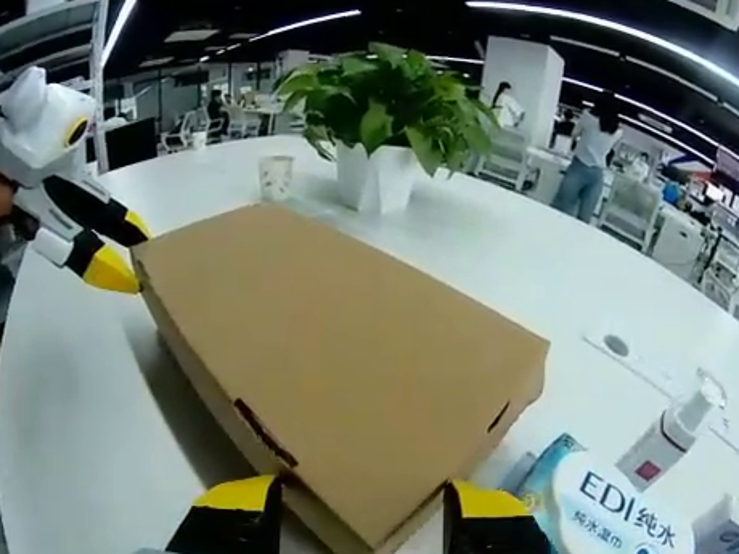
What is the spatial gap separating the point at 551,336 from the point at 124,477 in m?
0.421

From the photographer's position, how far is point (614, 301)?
1.443 ft

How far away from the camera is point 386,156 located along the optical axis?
1.769ft

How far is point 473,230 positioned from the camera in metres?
0.594

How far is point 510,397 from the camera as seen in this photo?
0.128 meters

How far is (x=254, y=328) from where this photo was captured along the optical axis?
0.499 feet

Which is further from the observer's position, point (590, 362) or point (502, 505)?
point (590, 362)

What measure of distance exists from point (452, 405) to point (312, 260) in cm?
12.5

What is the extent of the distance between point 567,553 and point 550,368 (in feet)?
0.731

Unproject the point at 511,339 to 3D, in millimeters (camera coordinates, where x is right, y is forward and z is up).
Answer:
(73, 160, -30)

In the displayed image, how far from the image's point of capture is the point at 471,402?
125 mm

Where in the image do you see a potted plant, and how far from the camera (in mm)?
[386, 121], 439 mm

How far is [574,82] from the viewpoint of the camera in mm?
4686

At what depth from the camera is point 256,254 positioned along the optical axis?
21.2cm

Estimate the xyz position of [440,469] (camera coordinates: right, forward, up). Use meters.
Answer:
(0.025, 0.099, -0.064)

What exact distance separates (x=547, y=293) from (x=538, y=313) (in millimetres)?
69

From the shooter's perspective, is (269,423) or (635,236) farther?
(635,236)

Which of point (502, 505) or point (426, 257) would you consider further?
point (426, 257)
